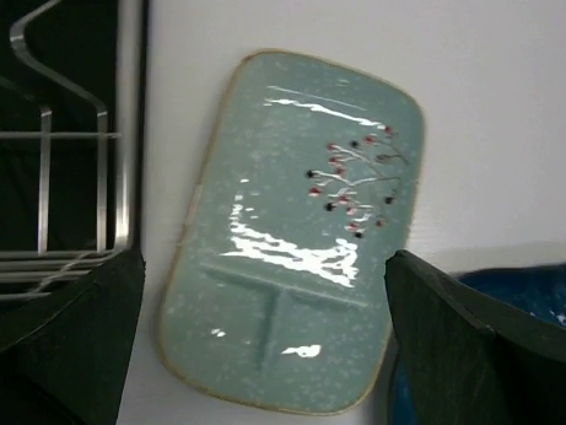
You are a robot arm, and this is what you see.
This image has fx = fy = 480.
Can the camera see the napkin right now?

Nope

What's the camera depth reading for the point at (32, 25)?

Approx. 0.288 meters

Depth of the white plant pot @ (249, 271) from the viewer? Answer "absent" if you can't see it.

absent

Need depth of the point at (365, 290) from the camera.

Approx. 0.314 meters

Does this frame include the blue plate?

Yep

